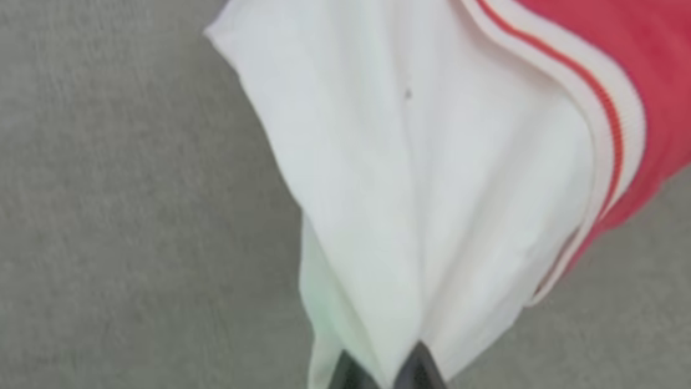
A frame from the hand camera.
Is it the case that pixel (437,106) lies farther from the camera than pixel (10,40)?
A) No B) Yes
A) No
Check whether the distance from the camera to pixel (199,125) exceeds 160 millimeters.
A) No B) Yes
B) Yes
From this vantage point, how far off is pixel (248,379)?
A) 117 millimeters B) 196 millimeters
B) 196 millimeters
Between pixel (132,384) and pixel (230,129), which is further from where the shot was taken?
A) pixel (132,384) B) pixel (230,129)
B) pixel (230,129)
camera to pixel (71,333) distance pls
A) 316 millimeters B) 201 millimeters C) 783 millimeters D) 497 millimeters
B) 201 millimeters
